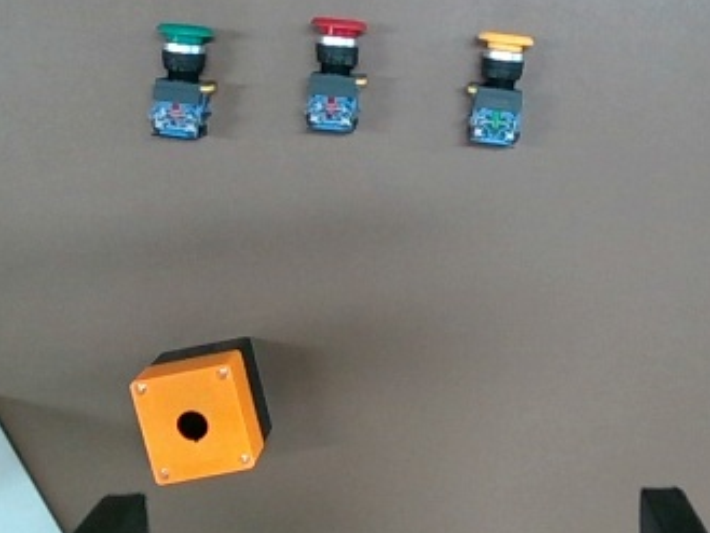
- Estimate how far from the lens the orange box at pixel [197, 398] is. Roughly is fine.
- 57cm
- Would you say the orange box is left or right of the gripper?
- left
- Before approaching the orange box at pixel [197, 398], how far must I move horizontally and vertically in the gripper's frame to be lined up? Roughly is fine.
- 16cm to the left, 12cm down
